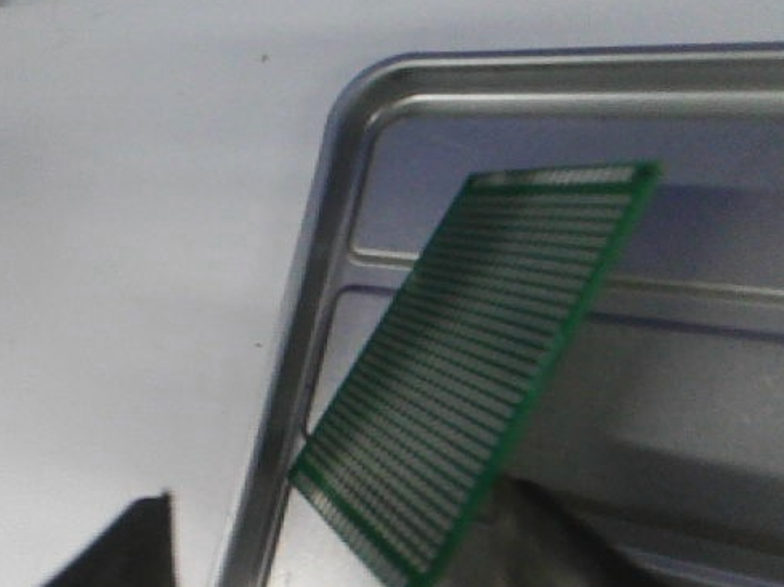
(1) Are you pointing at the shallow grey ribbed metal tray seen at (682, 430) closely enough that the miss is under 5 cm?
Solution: no
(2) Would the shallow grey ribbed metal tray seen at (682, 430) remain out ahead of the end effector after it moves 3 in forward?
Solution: no
